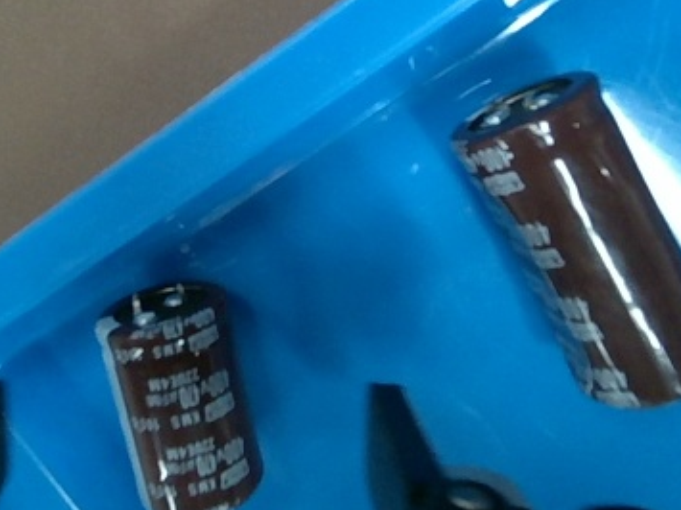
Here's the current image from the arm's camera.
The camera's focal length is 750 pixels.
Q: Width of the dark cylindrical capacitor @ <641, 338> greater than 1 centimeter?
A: Yes
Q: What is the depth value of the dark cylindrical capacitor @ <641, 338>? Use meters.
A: 0.137 meters from the camera.
